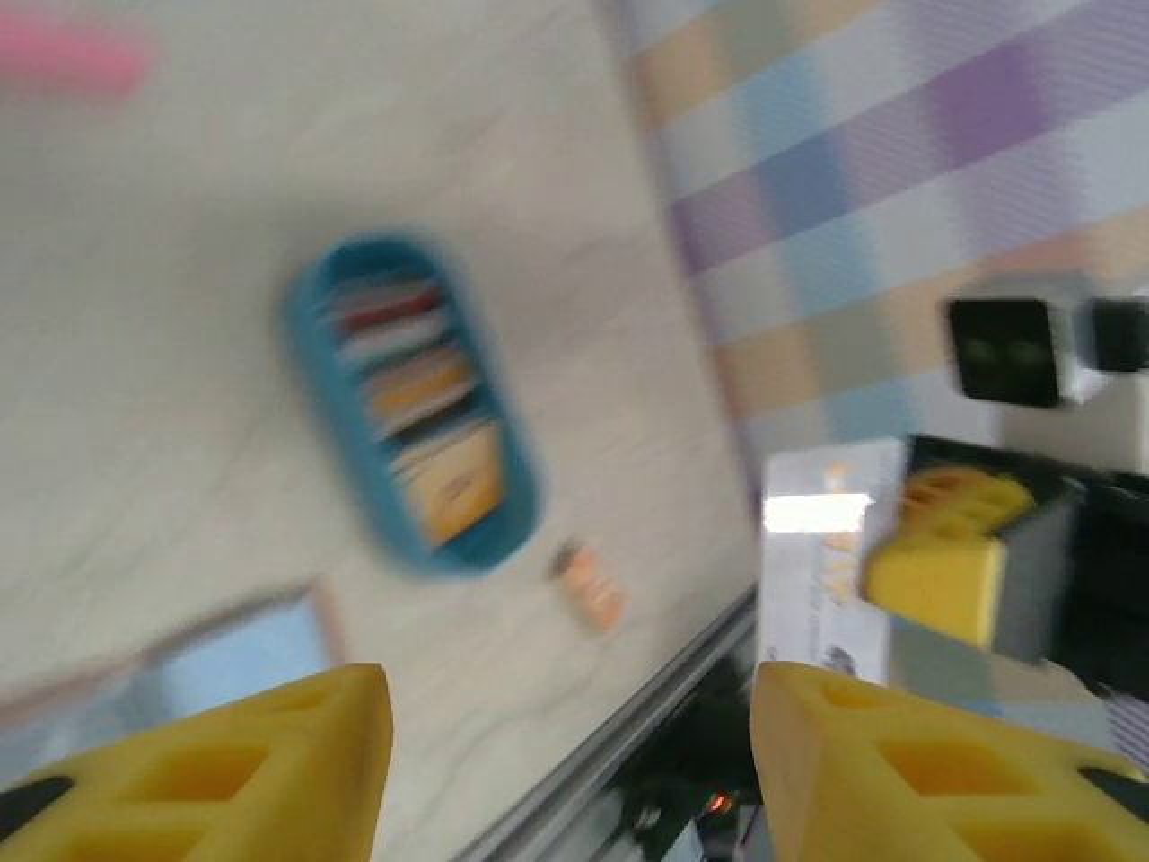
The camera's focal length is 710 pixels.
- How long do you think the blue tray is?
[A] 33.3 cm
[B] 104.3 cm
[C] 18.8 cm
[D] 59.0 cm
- [C] 18.8 cm
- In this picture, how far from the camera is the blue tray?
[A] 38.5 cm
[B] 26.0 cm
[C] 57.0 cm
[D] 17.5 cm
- [A] 38.5 cm
